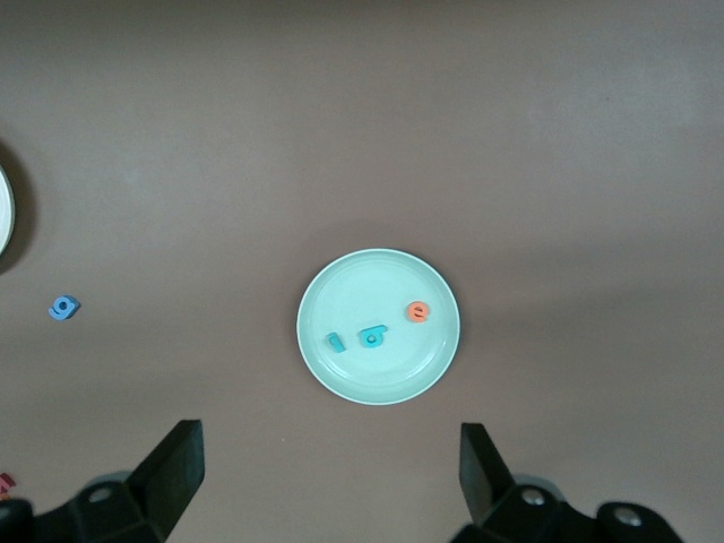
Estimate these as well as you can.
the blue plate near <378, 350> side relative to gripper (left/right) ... Right
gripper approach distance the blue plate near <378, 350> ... 38.7cm
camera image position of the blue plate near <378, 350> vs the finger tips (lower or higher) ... Higher
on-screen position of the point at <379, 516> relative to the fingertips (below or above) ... Below
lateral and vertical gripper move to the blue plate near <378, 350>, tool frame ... Right by 3.2cm; down by 8.3cm
